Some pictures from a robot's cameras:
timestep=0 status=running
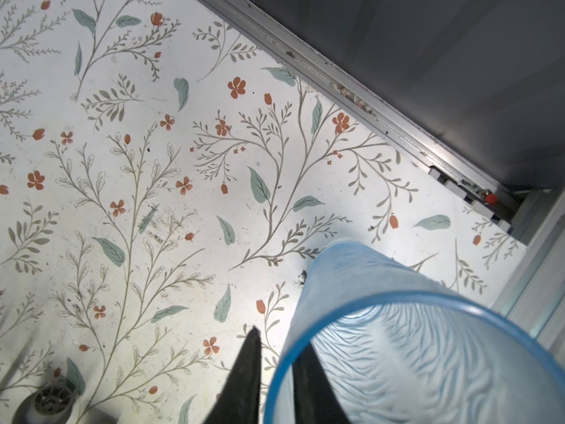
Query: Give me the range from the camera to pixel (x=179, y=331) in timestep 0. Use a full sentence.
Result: The estimated depth of pixel (x=179, y=331) in timestep 0 from the camera is 209 mm.
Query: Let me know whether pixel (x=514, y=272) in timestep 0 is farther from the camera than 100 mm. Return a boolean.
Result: True
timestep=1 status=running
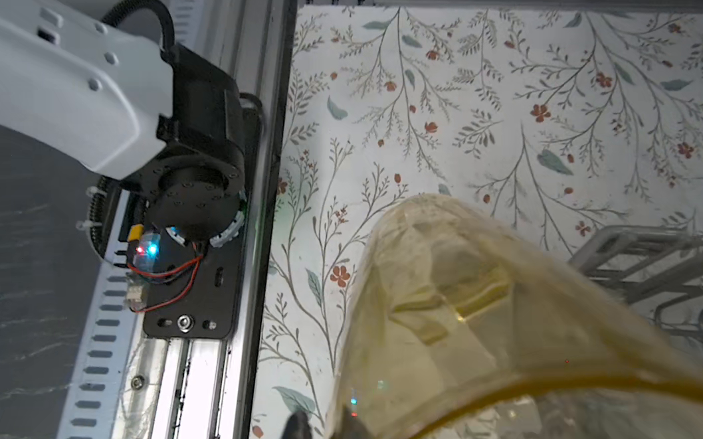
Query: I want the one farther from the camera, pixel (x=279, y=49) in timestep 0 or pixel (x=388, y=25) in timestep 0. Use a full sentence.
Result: Comparing how far pixel (x=279, y=49) in timestep 0 and pixel (x=388, y=25) in timestep 0 are from the camera, the farther is pixel (x=279, y=49) in timestep 0.
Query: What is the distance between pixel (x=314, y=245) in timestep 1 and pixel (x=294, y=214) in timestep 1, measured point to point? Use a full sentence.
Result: The real-world distance between pixel (x=314, y=245) in timestep 1 and pixel (x=294, y=214) in timestep 1 is approximately 31 mm.
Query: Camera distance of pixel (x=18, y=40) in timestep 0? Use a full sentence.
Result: Relative to the camera, pixel (x=18, y=40) in timestep 0 sits at a depth of 209 mm.
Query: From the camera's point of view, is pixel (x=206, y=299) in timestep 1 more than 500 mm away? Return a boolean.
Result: False
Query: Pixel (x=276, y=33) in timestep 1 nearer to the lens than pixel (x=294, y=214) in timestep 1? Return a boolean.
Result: False
